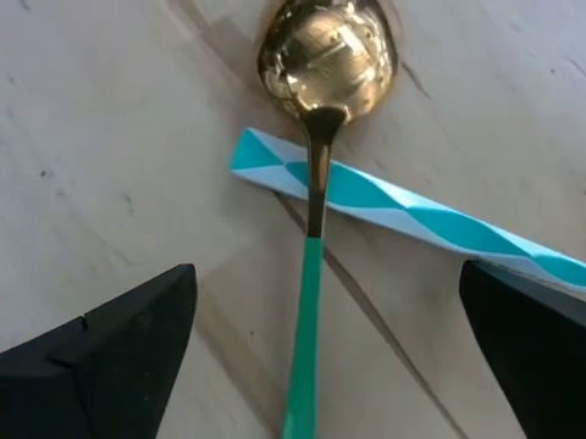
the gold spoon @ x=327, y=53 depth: 10.6 centimeters.
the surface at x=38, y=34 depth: 13.0 centimeters.
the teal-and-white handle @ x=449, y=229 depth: 10.5 centimeters.
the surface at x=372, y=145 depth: 12.0 centimeters.
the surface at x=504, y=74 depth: 11.9 centimeters.
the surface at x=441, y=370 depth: 11.3 centimeters.
